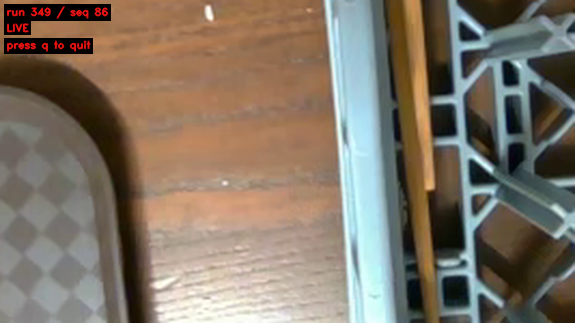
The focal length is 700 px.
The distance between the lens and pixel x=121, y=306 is 30 cm.
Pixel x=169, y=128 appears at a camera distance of 29 cm.
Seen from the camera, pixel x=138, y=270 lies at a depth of 30 cm.
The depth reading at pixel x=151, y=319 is 30 cm.
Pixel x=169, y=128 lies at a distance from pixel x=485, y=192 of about 13 cm.
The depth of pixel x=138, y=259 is 30 cm.
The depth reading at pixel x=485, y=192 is 26 cm.
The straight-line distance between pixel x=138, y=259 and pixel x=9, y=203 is 6 cm.
